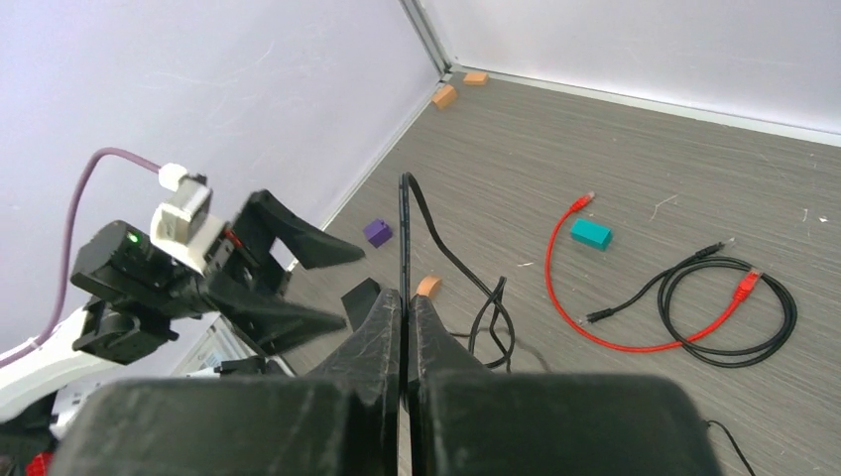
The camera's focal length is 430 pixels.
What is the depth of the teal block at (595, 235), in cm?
57.7
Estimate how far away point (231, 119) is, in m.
0.775
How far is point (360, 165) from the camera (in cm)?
98.0
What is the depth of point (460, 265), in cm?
70.2
